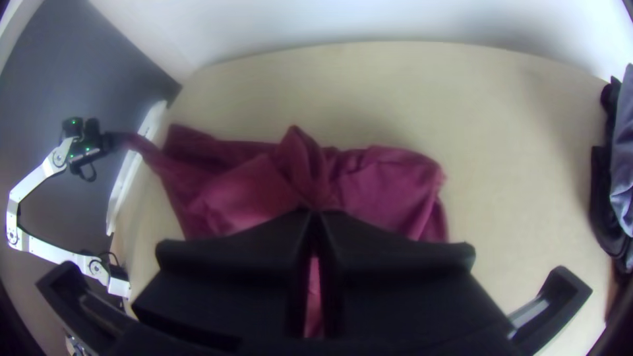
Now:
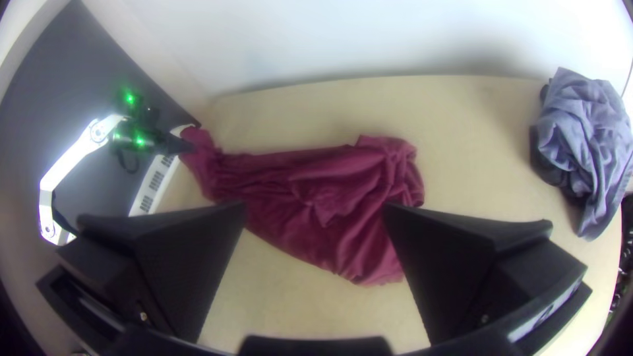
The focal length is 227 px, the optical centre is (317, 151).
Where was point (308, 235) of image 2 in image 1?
hidden
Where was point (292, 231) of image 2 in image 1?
hidden
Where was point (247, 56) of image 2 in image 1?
[221, 21]
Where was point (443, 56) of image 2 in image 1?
[465, 21]
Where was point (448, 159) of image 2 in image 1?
[469, 191]
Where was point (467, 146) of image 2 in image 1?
[503, 169]
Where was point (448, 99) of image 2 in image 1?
[475, 81]
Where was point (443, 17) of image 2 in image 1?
out of view
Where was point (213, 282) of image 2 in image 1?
on the gripper
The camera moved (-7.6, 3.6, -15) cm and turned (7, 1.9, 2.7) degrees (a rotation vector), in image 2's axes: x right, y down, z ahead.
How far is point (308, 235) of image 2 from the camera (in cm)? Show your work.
Match in image 1: hidden, so can't triangulate
Depth by eye ≈ 32.9 cm
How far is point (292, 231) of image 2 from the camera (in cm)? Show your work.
Match in image 1: hidden, so can't triangulate
Depth by eye ≈ 34.9 cm
